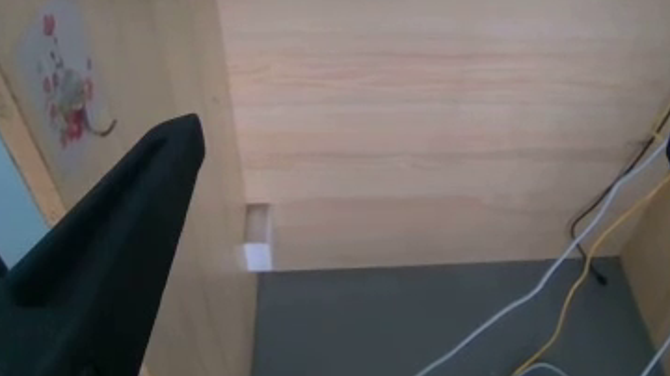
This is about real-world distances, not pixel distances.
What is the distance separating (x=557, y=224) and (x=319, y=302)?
45.9 centimetres

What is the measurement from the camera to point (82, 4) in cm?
35.7

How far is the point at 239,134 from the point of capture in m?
0.903

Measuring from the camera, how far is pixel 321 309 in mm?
1111

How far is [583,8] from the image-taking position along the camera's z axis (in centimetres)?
76.9

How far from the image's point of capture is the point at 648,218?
3.539ft

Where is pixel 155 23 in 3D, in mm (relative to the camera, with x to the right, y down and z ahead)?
(-140, -129, 494)

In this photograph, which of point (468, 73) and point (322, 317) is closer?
point (468, 73)

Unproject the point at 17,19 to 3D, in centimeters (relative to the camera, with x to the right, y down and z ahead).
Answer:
(-14.3, -7.6, 29.1)

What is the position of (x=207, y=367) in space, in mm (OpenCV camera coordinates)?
(-138, 197, 706)

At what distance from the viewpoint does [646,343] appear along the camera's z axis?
1.090m

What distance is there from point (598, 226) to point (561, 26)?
1.557ft

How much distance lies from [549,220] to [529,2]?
1.577ft

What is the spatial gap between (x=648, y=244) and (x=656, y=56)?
1.319 feet

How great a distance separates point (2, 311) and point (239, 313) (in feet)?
2.817

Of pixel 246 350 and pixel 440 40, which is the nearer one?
pixel 440 40

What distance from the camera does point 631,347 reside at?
3.564 ft

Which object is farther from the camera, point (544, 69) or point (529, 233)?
point (529, 233)

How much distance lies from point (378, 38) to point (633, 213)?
24.57 inches

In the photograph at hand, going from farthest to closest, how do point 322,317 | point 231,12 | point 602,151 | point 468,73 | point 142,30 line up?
1. point 322,317
2. point 602,151
3. point 468,73
4. point 231,12
5. point 142,30

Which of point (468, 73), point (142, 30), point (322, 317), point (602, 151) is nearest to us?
point (142, 30)

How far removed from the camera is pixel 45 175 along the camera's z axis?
344 mm

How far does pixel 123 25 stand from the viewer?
0.421m
